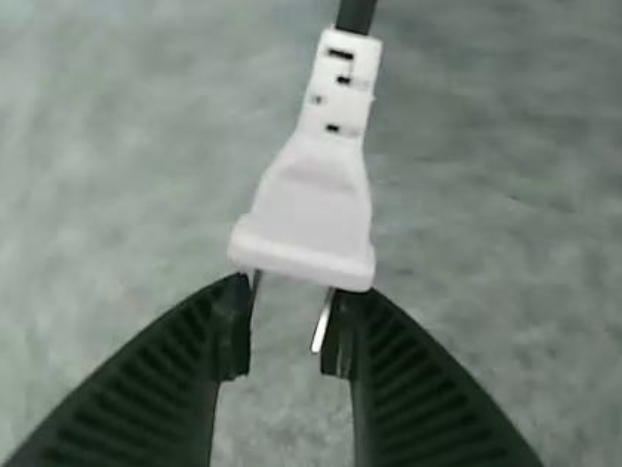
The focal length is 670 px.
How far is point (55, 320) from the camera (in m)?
0.18
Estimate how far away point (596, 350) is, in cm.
16.8
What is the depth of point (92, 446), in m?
0.09
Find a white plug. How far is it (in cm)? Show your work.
Pixel: (307, 226)
Edges: (297, 278), (348, 33)
Size in the image = √((348 − 297)² + (278 − 33)²) = 250 px
Real size ≈ 4.4 cm
Distance from the camera = focal length × real size / size in the image = 670 × 4.4 / 250 = 11.8 cm
